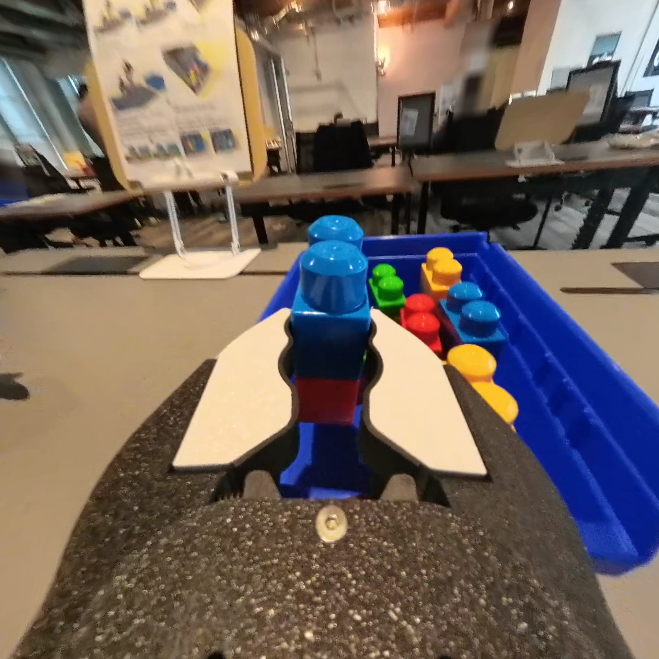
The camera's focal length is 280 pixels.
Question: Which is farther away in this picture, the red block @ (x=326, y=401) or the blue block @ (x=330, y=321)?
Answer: the red block

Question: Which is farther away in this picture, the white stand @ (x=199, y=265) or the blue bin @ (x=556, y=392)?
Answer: the white stand

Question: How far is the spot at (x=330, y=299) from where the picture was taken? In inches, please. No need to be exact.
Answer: 4 inches

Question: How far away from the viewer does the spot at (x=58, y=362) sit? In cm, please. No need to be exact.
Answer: 37 centimeters

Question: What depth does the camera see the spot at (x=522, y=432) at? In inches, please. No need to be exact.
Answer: 8 inches

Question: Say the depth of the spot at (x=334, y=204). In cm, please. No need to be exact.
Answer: 189 centimeters

